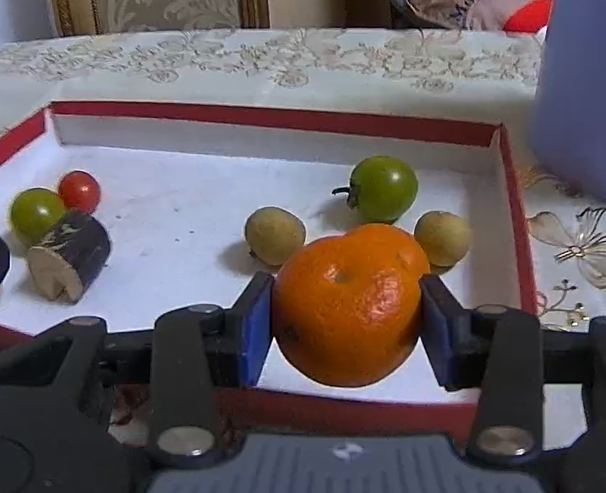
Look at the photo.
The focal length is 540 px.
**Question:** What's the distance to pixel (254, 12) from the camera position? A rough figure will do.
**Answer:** approx. 1020 millimeters

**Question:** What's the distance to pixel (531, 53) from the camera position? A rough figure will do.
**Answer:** approx. 480 millimeters

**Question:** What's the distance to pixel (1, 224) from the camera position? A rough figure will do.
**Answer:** approx. 314 millimeters

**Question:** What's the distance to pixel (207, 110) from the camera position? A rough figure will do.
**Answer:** approx. 345 millimeters

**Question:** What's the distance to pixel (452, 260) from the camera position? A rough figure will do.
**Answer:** approx. 257 millimeters

